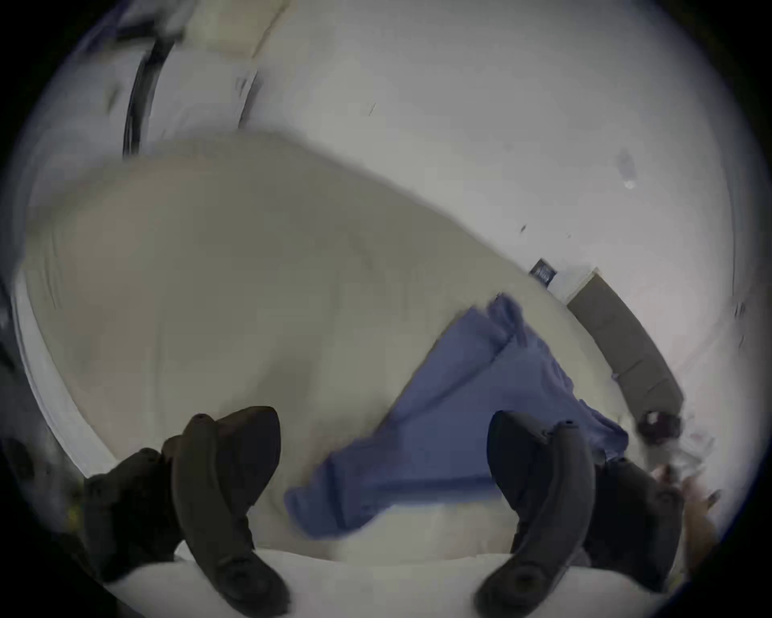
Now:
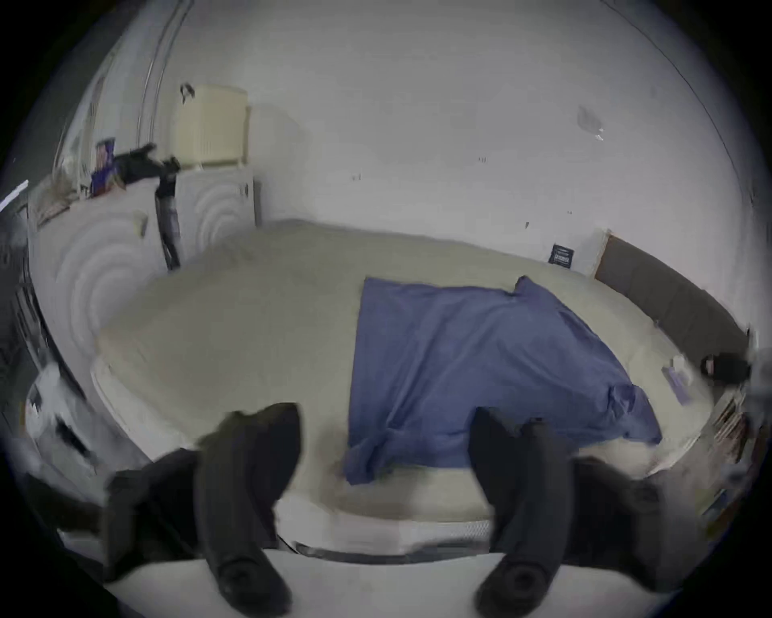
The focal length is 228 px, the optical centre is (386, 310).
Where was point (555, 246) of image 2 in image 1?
[541, 261]
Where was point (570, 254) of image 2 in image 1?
[552, 274]
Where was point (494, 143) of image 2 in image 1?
[528, 137]
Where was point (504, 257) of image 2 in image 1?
[490, 250]
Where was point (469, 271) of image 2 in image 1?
[456, 250]
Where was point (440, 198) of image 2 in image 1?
[448, 165]
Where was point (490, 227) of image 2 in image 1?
[486, 215]
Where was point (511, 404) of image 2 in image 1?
[482, 436]
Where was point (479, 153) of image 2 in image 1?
[509, 139]
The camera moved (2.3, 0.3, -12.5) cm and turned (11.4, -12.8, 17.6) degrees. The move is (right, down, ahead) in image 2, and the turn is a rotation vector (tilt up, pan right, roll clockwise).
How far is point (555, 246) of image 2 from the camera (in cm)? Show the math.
Match in image 1: (541, 261)
Lens distortion: too large to triangulate
Depth ≈ 110.3 cm
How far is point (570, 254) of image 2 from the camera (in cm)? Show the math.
Match in image 1: (552, 274)
Lens distortion: too large to triangulate
Depth ≈ 110.1 cm
